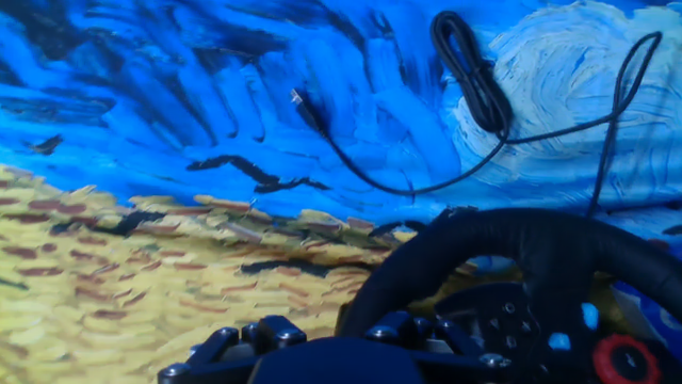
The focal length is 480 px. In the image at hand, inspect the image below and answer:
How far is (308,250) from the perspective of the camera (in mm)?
402

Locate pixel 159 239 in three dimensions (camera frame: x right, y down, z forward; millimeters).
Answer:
(-159, 44, 414)

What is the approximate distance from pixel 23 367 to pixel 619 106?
566 millimetres

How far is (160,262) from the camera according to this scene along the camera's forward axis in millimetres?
421

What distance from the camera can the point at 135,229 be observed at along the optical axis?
1.344 feet

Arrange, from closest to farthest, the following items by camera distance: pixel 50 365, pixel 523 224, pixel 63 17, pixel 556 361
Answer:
pixel 556 361 < pixel 523 224 < pixel 63 17 < pixel 50 365

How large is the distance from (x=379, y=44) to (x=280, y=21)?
80 millimetres

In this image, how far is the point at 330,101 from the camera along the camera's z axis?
39.2 cm

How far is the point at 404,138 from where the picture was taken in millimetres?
396

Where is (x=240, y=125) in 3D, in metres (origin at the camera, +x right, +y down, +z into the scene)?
(-0.086, -0.051, 0.397)

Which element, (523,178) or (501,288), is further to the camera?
(523,178)

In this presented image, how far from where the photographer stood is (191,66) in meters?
0.389

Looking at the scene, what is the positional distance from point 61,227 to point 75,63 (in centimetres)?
13.9

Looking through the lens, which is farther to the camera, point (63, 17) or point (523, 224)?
point (63, 17)

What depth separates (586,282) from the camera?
311 millimetres

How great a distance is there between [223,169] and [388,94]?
0.493 feet

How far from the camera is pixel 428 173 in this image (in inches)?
15.79

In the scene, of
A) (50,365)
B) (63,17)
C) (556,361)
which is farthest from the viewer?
(50,365)

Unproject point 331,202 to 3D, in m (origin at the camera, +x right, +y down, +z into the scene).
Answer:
(-0.011, 0.012, 0.407)

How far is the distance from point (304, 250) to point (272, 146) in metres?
0.090

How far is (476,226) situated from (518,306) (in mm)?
57

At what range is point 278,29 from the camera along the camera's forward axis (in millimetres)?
383

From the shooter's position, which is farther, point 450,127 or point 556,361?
point 450,127
